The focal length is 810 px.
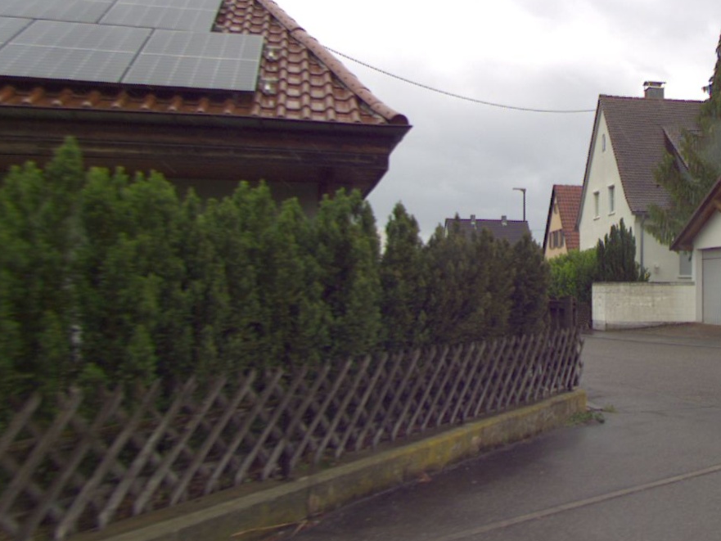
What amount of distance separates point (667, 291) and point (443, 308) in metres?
23.4

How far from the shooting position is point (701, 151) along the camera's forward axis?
29.5m

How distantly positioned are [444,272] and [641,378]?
266 inches

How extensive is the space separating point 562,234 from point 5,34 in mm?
46596

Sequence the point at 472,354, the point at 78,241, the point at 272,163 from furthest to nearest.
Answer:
the point at 272,163
the point at 472,354
the point at 78,241

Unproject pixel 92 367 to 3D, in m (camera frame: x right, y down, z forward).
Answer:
(-1.24, 0.44, 4.14)

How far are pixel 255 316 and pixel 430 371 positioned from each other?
57.4 inches

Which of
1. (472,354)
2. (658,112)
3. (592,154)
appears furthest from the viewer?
(592,154)

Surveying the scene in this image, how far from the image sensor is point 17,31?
7844 millimetres

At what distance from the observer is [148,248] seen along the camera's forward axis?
4304mm

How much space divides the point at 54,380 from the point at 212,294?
897 mm

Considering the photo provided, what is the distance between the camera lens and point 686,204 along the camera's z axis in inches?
1182

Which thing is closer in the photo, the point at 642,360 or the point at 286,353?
the point at 286,353

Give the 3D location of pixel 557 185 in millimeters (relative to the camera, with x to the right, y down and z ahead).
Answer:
(13137, -5440, 52767)

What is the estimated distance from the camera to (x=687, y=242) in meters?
27.0

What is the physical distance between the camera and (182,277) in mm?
4474

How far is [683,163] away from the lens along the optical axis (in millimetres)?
33776

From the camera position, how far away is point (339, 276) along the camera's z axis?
5.54 m

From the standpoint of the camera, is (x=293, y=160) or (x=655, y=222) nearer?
(x=293, y=160)

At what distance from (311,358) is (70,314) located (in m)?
1.44

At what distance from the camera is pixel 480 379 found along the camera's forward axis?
6858mm

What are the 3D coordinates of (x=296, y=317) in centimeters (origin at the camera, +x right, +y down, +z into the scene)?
(-37, 28, 512)

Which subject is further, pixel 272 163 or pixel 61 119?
pixel 272 163
